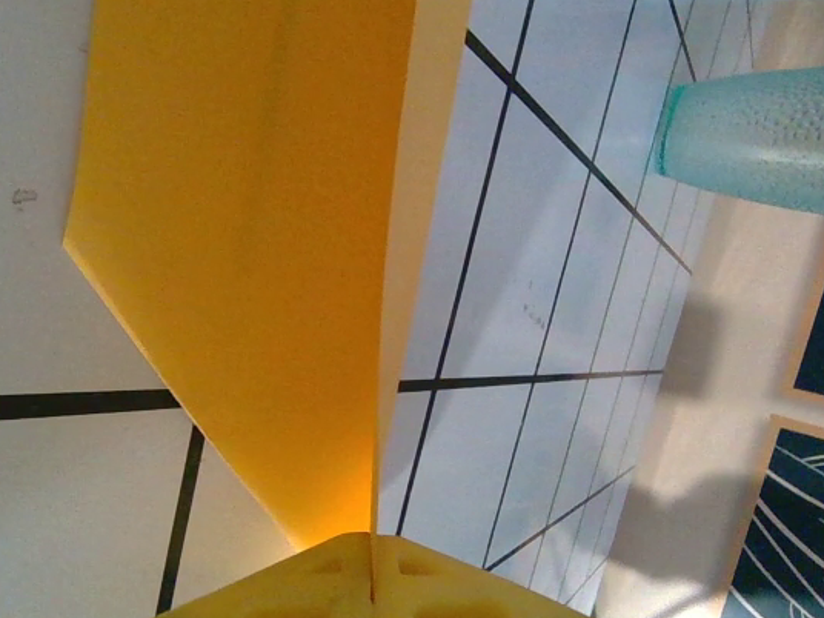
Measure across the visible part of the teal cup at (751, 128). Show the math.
Physical size ≈ 6.8 cm
Opposite edges: (751, 73), (751, 200)
Apparent size = 200 − 73 = 127 px
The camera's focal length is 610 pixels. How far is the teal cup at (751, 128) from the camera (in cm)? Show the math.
Distance = focal length × physical size / apparent size = 610 × 6.8 / 127 = 32.7 cm
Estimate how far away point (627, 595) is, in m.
0.676
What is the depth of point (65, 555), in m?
0.106
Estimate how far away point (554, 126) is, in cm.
22.7
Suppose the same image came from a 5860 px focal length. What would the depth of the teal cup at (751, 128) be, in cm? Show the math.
Distance = focal length × physical size / apparent size = 5860 × 6.8 / 127 = 313.8 cm
